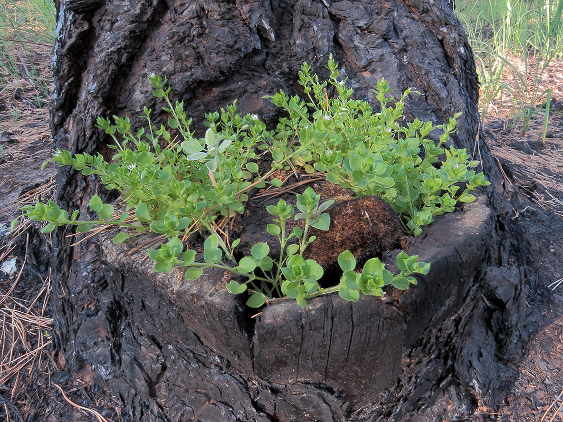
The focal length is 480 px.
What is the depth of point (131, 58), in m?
0.538
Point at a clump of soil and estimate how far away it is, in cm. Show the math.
Location: (355, 231)
Endpoints: (304, 253), (397, 216)
Span in pixels = √((397 − 304)² + (253 − 216)²) = 100 px
Physical span ≈ 8.7 cm
Distance from the camera = focal length × physical span ÷ span in pixels = 480 × 8.7 ÷ 100 = 41.8 cm
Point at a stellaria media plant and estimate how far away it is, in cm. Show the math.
Location: (232, 171)
Endpoints: (22, 208), (482, 174)
Span in pixels = √((482 − 22)² + (208 − 174)²) = 461 px
Physical span ≈ 41.6 cm
Distance from the camera = focal length × physical span ÷ span in pixels = 480 × 41.6 ÷ 461 = 43.3 cm
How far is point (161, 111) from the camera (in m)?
0.549
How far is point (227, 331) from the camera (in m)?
0.378
